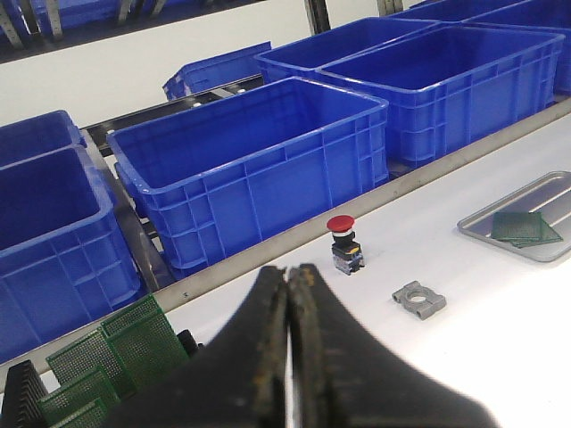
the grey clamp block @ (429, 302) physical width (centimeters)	5
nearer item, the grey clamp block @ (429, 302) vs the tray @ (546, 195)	grey clamp block
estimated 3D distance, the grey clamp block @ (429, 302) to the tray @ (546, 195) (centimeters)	31
